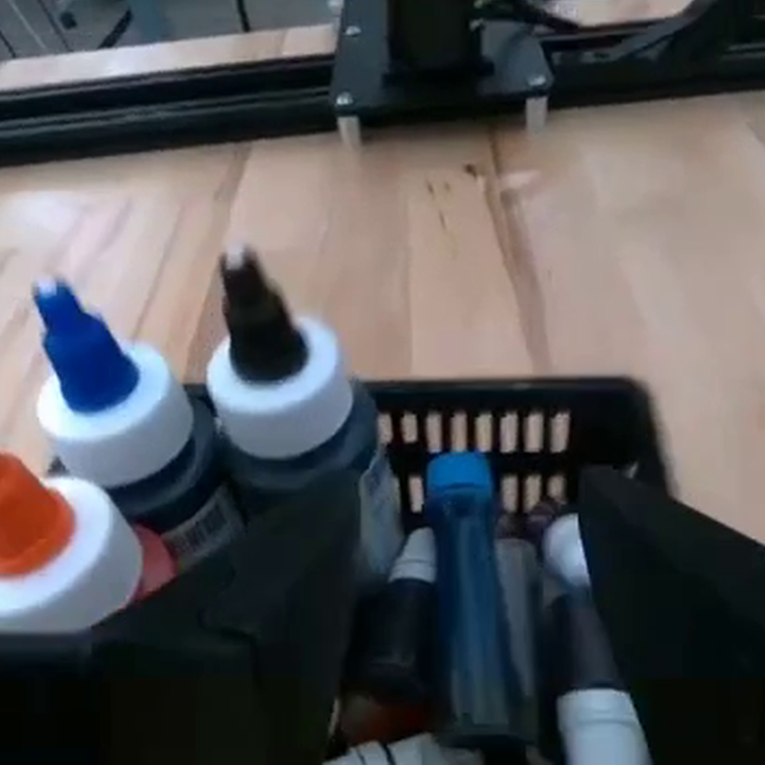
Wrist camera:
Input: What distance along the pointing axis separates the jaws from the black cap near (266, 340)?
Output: 31 millimetres.
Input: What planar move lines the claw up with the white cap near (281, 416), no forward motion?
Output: Left by 35 millimetres / up by 2 millimetres.
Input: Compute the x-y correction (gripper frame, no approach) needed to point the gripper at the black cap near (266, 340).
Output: Left by 37 millimetres / up by 17 millimetres.
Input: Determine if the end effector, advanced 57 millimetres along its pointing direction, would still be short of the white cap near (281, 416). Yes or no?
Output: No.
